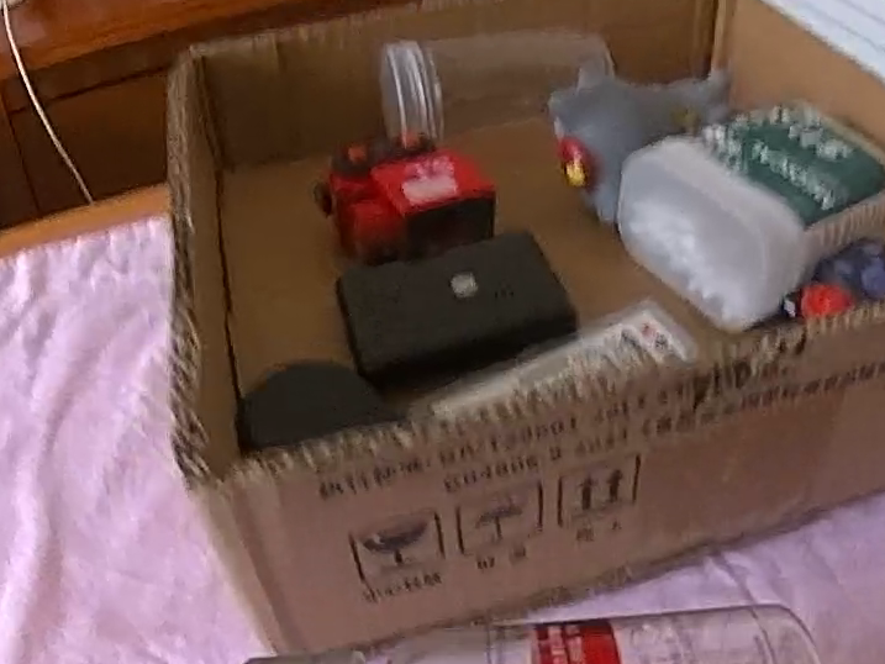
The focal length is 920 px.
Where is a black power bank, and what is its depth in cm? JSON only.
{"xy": [470, 306], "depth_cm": 27.5}
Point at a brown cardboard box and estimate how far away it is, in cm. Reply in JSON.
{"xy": [361, 535], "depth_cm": 19.4}
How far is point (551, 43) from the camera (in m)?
0.35
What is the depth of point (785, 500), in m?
0.24
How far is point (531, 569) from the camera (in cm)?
22.5
